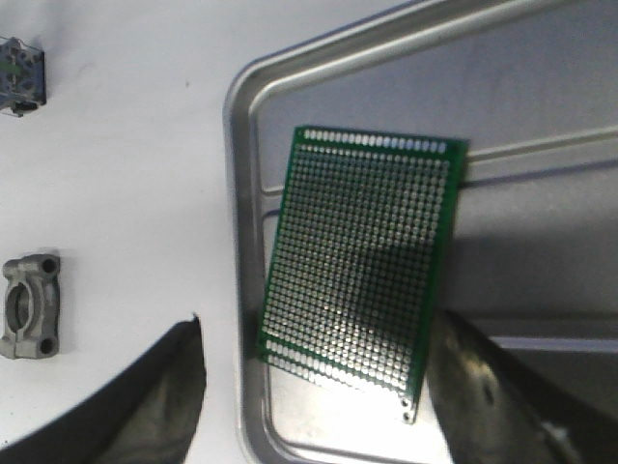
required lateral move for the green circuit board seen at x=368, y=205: Right
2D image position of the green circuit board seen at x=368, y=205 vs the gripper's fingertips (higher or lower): Higher
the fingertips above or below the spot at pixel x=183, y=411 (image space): Above
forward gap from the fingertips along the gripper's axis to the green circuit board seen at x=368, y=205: 4.8 centimeters
